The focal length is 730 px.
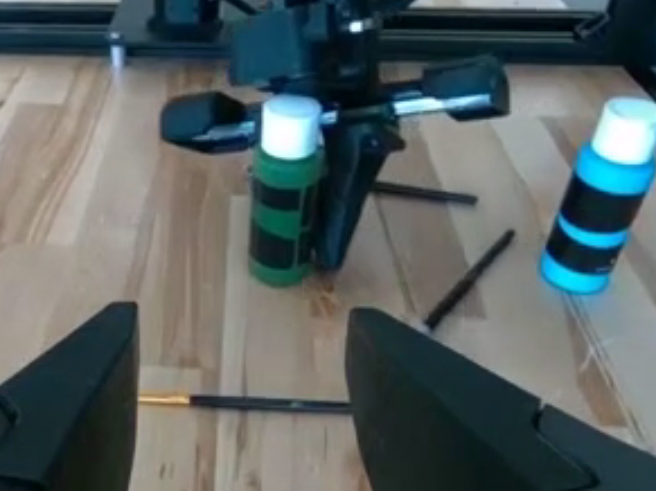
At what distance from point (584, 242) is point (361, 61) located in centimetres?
14.2

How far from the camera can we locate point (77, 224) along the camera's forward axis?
0.414 metres

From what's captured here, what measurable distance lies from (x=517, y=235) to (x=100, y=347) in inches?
15.26

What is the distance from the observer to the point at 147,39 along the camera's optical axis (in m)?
0.578

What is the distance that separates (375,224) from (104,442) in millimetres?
370

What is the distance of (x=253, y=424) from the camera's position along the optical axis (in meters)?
0.319

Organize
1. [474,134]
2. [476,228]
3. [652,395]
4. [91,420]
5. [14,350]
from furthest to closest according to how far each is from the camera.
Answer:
1. [474,134]
2. [476,228]
3. [652,395]
4. [14,350]
5. [91,420]

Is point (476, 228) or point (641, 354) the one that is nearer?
point (641, 354)

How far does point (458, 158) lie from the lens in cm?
51.0

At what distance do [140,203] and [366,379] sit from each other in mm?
361

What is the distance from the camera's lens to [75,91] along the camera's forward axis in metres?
0.544

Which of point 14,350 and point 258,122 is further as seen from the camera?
point 258,122

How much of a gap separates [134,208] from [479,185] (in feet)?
0.714

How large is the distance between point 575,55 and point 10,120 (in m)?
0.458

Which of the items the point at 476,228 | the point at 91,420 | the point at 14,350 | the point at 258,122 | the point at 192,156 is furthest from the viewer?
the point at 192,156

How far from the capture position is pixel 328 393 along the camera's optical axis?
1.112 ft

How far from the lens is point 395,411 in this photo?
8.9 centimetres

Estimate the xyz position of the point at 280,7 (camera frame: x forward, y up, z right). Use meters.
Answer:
(0.368, 0.120, -0.024)

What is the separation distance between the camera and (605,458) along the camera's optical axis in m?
0.069

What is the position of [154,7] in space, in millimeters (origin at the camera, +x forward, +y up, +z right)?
(621, 210, -152)

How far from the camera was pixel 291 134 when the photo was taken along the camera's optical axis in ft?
1.146

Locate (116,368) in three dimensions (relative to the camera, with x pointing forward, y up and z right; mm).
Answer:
(82, -14, -24)

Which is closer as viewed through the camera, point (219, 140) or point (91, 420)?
point (91, 420)
